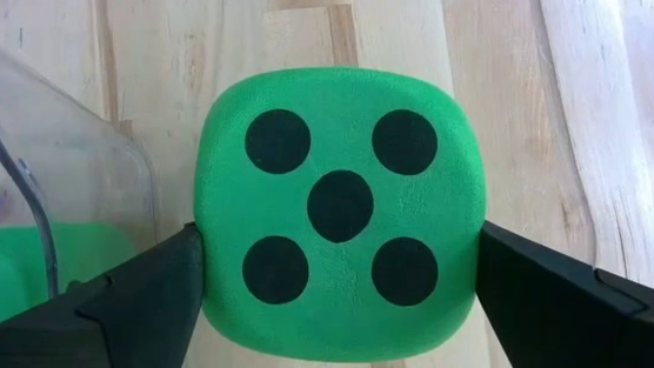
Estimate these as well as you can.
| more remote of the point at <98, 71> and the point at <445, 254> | point at <98, 71> |
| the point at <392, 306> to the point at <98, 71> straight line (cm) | 17 |
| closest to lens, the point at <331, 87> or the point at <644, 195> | point at <331, 87> |
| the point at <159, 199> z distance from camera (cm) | 17 |
